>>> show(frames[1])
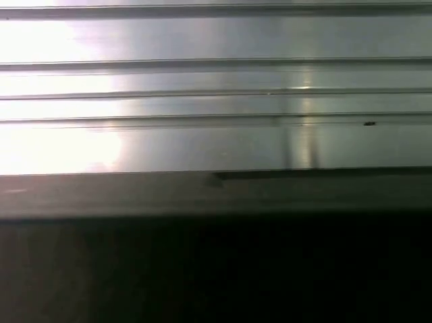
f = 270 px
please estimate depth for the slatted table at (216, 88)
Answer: 20 centimetres
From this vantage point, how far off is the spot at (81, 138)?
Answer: 21 centimetres
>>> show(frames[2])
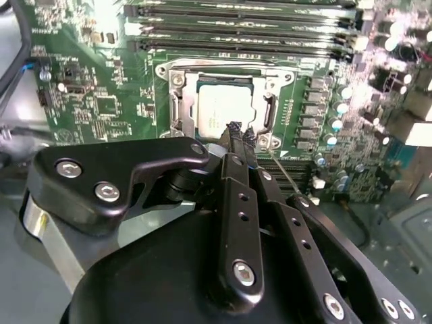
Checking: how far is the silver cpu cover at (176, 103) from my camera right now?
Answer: 20 centimetres
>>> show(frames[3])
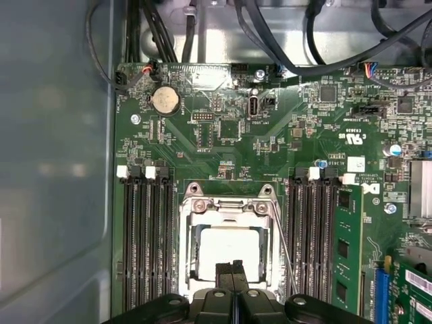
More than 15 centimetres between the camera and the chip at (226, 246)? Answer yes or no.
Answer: yes
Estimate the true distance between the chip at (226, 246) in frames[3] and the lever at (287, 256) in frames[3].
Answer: 5 centimetres
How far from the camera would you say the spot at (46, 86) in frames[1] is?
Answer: 20 centimetres
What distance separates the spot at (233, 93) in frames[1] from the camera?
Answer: 20 centimetres
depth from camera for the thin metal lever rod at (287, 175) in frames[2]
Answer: 24 centimetres
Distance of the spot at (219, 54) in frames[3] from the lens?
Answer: 22 centimetres
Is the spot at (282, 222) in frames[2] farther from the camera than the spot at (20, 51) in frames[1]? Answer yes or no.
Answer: no
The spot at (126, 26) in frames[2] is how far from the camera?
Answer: 17 centimetres
